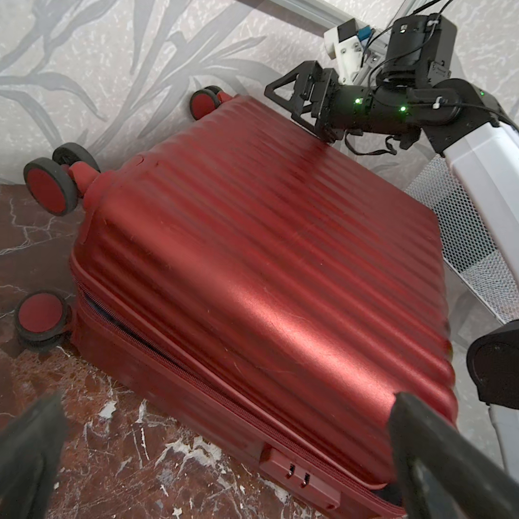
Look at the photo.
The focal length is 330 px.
**which way to nudge the arm for the suitcase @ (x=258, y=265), left or right**
Right

**Find the depth of the suitcase.**
29.5 centimeters

